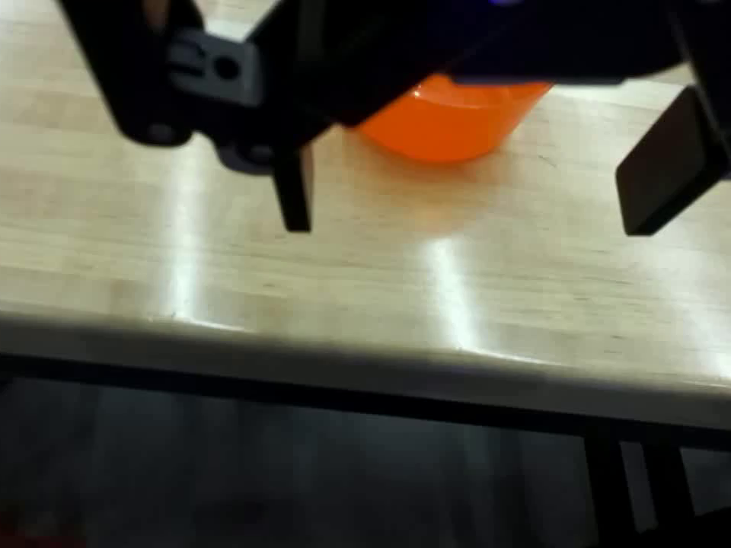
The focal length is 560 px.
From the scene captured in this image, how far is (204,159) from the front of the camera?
22.7 cm

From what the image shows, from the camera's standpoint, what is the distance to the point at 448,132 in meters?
0.23

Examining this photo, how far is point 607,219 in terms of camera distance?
247mm

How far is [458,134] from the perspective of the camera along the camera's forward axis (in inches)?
9.17

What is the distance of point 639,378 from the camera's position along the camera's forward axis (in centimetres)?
20.8
